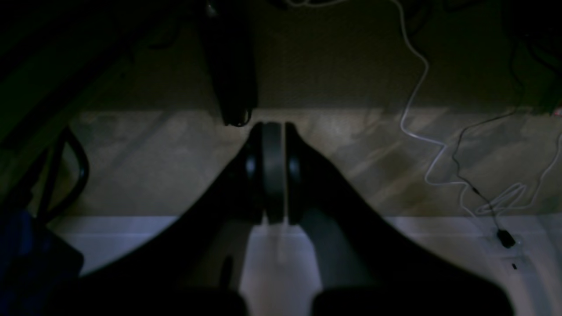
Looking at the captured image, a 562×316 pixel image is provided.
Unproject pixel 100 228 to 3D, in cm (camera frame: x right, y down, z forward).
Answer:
(-83.7, 32.4, 110.4)

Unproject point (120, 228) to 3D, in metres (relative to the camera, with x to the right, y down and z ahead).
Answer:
(-0.745, 0.324, 1.108)

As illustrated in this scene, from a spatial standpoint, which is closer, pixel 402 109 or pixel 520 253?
pixel 402 109

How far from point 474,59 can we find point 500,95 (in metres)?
0.18

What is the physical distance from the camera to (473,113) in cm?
73.5

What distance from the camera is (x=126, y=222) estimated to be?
112.7cm

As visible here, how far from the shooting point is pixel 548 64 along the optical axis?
0.63 metres

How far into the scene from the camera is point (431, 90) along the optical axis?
676 mm

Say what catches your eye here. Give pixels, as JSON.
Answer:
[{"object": "white cable", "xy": [415, 88]}]

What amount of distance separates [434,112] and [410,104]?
90mm

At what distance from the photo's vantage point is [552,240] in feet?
3.48

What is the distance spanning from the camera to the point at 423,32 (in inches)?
22.43

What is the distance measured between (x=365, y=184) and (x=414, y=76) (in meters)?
0.44

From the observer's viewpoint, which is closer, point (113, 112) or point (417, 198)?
point (113, 112)

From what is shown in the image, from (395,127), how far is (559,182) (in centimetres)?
84.3

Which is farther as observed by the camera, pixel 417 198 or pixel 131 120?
pixel 417 198

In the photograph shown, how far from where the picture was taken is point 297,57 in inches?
23.60

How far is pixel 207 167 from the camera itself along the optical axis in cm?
86.9
